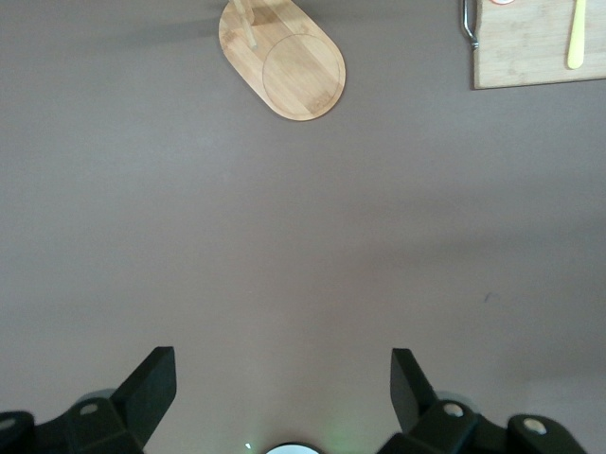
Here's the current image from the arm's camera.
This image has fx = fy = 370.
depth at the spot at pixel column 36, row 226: 615 mm
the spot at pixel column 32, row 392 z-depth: 670 mm
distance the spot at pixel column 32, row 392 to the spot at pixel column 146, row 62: 623 mm
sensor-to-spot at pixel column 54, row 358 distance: 659 mm
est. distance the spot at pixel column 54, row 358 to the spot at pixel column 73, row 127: 414 mm
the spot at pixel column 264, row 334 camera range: 652 mm
